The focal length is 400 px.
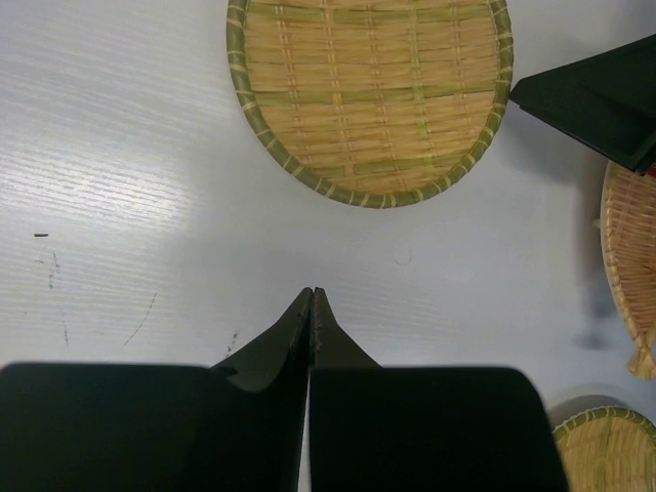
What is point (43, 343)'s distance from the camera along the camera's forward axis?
22.1 cm

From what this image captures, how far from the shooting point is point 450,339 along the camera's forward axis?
29.7 cm

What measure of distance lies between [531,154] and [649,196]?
0.350 ft

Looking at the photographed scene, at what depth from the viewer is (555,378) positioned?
0.331 metres

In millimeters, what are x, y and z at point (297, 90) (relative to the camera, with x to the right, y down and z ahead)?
(-17, -90, 227)

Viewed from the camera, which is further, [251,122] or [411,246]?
[411,246]

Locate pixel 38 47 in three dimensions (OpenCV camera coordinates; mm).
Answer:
(-147, -102, 202)

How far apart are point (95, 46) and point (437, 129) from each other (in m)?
0.199

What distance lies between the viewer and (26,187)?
0.209 meters

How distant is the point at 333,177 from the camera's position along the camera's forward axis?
235 millimetres

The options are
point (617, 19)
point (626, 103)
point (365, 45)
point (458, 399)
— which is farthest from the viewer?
point (617, 19)

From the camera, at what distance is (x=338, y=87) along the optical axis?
23.7 cm

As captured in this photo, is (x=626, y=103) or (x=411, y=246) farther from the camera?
(x=411, y=246)

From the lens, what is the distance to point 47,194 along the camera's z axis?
212mm

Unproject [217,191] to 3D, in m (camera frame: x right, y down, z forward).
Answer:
(-0.065, -0.034, 0.236)

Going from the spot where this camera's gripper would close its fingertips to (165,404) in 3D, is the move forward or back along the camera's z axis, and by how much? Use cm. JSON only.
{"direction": "back", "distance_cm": 11.7}

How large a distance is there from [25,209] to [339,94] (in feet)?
0.601

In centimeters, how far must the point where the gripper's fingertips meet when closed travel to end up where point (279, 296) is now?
11.0

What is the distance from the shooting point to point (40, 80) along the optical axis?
0.204 m

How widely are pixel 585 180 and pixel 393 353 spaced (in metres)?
0.202

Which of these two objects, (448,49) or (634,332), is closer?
(448,49)

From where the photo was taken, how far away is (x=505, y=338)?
12.25 inches

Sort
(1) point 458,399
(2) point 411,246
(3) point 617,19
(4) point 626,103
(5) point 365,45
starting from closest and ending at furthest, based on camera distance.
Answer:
1. (1) point 458,399
2. (4) point 626,103
3. (5) point 365,45
4. (2) point 411,246
5. (3) point 617,19

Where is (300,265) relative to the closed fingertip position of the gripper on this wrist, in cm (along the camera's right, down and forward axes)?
(-1.1, -0.6, 10.7)

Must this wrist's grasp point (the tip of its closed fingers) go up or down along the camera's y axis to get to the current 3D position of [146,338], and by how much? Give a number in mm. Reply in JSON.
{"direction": "down", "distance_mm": 36}

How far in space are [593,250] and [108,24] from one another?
0.370m

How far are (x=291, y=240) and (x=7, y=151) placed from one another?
0.512 ft
